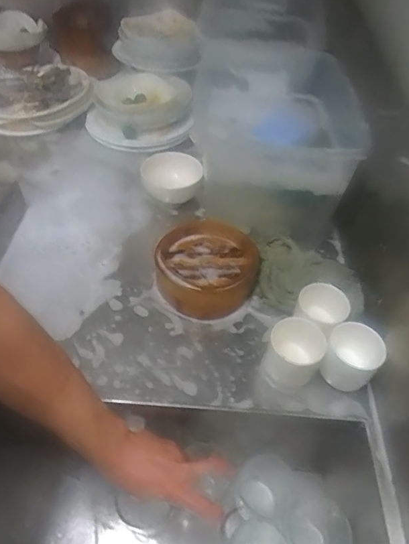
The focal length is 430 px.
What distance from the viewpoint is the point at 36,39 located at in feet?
3.353

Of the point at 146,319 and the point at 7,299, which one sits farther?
the point at 146,319

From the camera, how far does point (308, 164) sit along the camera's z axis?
61.8 centimetres

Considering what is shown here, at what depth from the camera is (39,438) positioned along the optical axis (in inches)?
25.79

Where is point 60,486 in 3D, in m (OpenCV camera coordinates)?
(-0.212, 0.315, 0.633)

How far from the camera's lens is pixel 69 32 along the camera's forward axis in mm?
1030

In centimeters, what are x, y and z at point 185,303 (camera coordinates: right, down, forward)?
(-2.6, 4.4, 59.4)

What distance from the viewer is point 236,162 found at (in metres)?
0.684

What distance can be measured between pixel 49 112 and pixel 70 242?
368 millimetres

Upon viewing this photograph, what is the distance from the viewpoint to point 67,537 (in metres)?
0.600

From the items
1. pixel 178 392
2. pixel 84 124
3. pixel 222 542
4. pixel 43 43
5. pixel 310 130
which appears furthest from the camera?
pixel 43 43

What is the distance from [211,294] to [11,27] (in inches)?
34.82

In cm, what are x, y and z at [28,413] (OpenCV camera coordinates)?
(-17.9, 14.4, 43.9)

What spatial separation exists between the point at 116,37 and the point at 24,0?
0.254m

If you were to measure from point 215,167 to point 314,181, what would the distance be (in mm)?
163

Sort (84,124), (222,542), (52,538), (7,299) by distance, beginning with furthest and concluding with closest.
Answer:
(84,124) → (222,542) → (52,538) → (7,299)

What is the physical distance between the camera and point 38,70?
984 mm

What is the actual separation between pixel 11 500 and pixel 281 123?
0.797 metres

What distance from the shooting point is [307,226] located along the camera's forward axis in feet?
2.274

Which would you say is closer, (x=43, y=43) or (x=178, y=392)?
(x=178, y=392)

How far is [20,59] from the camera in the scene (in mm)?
993

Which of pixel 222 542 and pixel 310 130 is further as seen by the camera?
pixel 310 130

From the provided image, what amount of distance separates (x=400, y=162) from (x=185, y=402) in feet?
1.295
